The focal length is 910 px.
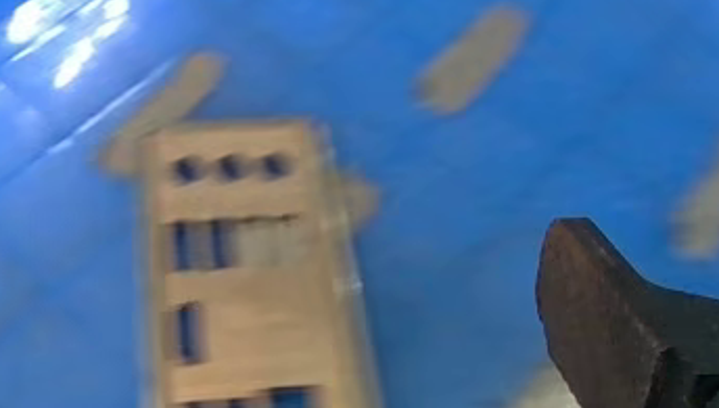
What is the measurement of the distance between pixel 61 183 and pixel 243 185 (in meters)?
0.046

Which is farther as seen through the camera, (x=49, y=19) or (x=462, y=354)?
(x=49, y=19)

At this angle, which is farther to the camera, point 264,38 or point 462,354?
point 264,38

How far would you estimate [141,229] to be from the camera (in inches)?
8.51

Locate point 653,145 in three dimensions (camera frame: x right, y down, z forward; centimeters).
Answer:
(7.4, -1.5, 25.3)

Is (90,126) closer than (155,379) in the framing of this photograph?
No

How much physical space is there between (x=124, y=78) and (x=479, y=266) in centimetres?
10.5

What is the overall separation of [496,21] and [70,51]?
0.401ft

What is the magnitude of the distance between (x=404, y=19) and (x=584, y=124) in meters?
0.057

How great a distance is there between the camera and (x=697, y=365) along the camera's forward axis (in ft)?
0.402

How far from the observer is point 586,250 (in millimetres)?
148

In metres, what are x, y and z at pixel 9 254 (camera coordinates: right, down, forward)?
(-0.084, 0.012, 0.207)

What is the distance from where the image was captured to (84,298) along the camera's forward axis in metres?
0.203

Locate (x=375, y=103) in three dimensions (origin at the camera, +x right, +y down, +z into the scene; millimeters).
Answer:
(3, -27, 248)

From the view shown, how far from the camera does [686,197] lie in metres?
0.244

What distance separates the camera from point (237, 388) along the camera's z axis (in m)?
0.195

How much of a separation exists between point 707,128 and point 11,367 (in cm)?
18.8

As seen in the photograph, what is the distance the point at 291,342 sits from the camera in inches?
7.99

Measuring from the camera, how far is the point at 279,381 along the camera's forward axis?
0.647ft

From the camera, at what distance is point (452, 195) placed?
9.23 inches

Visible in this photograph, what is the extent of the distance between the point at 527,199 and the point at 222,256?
0.078m
